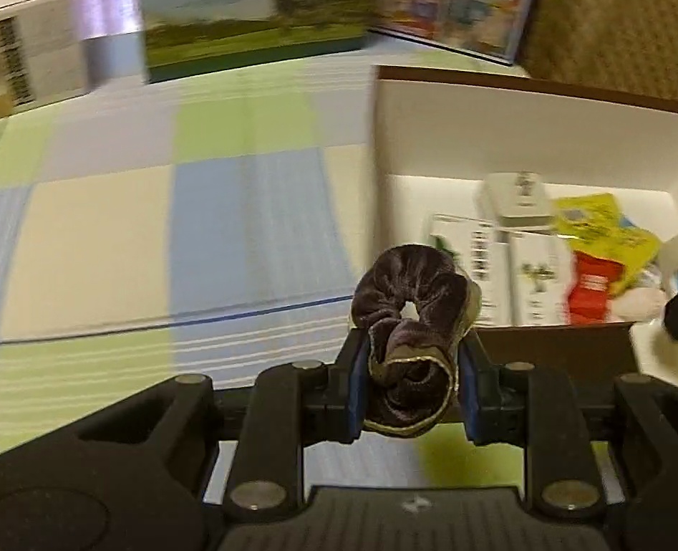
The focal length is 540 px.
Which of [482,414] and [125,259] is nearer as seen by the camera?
[482,414]

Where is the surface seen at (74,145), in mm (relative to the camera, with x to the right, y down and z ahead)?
(-280, -126, 499)

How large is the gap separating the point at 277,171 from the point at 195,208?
87 millimetres

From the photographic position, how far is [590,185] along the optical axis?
19.73 inches

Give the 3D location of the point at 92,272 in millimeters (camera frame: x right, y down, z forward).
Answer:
(-205, 2, 410)

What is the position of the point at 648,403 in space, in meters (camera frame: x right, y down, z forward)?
(0.052, 0.024, 0.079)

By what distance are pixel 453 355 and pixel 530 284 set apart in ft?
0.929

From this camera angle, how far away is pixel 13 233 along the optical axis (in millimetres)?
426

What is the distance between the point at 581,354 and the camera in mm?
277

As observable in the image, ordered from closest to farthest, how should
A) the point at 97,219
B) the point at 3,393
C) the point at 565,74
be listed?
the point at 3,393 < the point at 97,219 < the point at 565,74

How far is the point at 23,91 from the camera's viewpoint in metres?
0.504

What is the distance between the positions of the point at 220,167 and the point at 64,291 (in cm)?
19.0

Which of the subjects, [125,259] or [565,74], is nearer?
[125,259]

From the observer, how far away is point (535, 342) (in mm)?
264

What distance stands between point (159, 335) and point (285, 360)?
0.097 meters

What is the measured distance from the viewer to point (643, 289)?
358 millimetres

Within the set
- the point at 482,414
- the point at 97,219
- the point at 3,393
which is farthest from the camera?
the point at 97,219

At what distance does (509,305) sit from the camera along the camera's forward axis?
0.383 meters

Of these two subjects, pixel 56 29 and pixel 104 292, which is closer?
pixel 104 292

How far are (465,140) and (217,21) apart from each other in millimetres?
309

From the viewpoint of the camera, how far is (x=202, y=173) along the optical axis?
1.598ft

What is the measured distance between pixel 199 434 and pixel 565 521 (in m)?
0.060

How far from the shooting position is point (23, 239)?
42.3 cm
